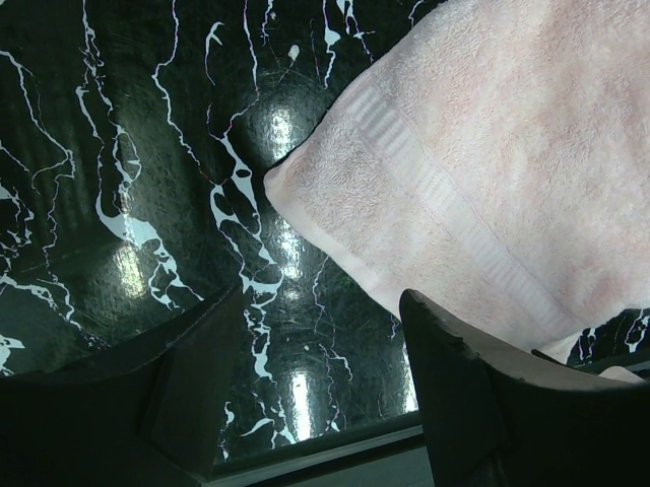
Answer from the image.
- How far back from the lens is the spot at pixel column 597, row 307?
- around 0.279 m
- Tell me which of the spot at pixel column 228, row 270 and the spot at pixel column 11, row 184 sits nearer to the lens.
- the spot at pixel column 11, row 184
- Tell me how far into the scene the spot at pixel column 385, row 124 sits, measured from the camera.
- around 0.204 m
- Give me the range from the camera to the spot at pixel column 333, row 115.
- around 0.207 m
- Looking at this photo, what's the depth of the spot at pixel column 581, row 18?
- around 0.196 m
- Give the depth of the spot at pixel column 28, row 312 relative to the camera.
- around 0.202 m
